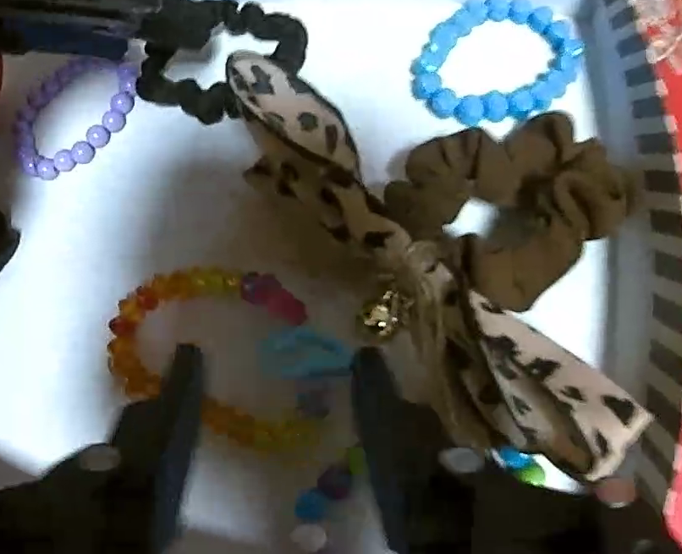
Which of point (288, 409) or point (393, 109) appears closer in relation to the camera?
point (288, 409)

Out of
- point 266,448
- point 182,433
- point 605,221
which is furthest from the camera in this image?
point 266,448

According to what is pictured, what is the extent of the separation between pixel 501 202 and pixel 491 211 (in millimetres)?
21

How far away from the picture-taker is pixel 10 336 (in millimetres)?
170

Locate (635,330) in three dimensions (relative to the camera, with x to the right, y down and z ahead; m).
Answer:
(0.082, 0.016, 0.127)

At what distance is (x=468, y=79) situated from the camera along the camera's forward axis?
0.175 metres

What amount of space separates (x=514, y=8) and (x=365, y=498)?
17.9cm

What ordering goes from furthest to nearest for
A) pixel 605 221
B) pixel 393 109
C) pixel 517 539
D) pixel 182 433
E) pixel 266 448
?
pixel 393 109 > pixel 266 448 > pixel 605 221 > pixel 182 433 > pixel 517 539

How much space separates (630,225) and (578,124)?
0.045 m

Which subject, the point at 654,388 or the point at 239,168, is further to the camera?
the point at 239,168

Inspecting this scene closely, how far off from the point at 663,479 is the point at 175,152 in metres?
0.188

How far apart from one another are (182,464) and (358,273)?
84 mm

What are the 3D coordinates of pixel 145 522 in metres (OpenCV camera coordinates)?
(-0.028, 0.038, 0.069)

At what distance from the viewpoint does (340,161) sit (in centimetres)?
13.3

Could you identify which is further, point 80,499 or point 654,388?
point 654,388

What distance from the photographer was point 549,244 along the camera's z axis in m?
0.121

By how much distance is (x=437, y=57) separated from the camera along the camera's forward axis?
0.173 meters

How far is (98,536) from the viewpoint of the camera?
61 mm

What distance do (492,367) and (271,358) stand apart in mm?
70

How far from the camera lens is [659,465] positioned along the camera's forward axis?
0.099 m

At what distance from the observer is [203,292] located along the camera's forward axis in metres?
0.161

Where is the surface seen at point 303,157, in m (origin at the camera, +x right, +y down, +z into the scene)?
(-0.010, -0.032, 0.136)

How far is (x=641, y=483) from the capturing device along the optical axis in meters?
0.103
